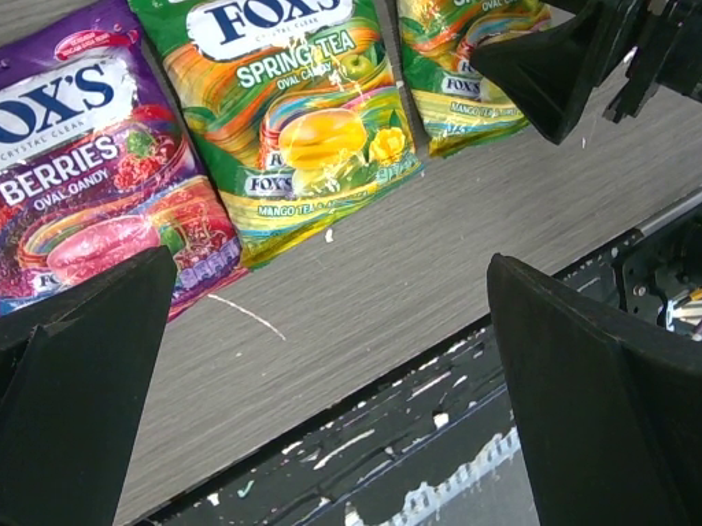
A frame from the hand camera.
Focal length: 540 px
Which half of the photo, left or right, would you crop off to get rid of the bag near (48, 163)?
Left.
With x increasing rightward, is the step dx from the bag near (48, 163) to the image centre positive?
Yes.
